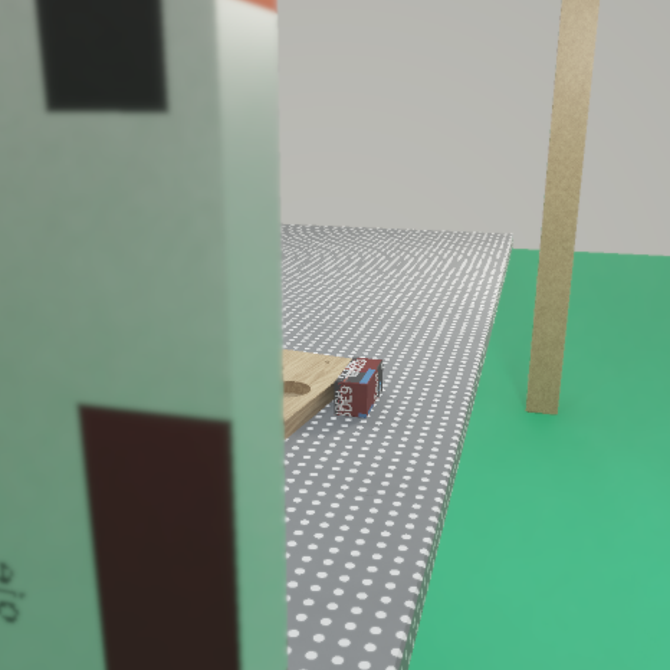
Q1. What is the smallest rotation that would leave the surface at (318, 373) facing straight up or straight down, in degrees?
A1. 0 degrees.

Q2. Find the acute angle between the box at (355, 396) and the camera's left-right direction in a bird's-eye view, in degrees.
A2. 75 degrees.

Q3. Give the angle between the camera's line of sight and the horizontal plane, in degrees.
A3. 16 degrees.

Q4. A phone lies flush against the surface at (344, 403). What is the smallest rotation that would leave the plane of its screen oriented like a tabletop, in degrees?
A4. 90 degrees.

